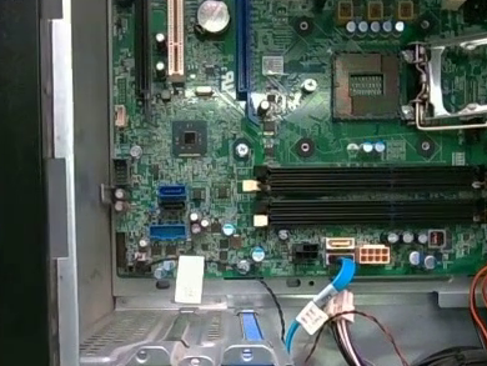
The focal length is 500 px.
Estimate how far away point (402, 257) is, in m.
0.311
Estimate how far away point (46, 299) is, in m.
0.156
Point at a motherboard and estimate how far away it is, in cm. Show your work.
Position in the image: (277, 155)
Endpoints: (113, 111), (470, 111)
Apparent span = 470 − 113 = 357 px
Actual span ≈ 21.7 cm
Depth = focal length × actual span / apparent span = 500 × 21.7 / 357 = 30.4 cm
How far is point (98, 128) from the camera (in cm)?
28.8
